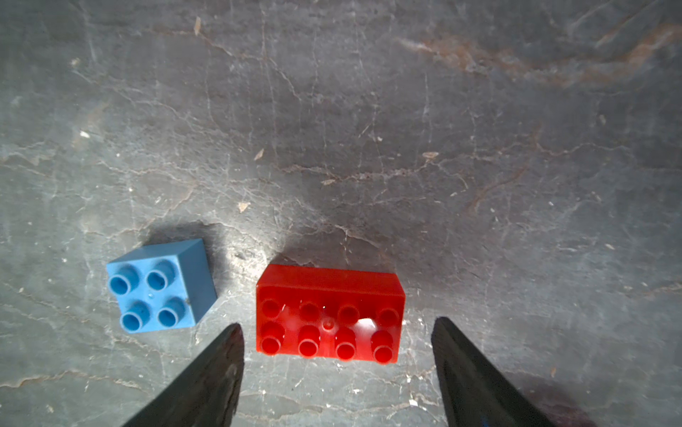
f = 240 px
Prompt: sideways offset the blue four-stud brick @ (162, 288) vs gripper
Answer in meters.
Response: Left by 0.073 m.

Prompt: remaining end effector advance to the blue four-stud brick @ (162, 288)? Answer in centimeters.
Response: 1.1 cm.

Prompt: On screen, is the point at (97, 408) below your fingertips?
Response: Yes.

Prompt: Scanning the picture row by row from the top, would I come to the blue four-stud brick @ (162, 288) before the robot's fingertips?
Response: Yes.

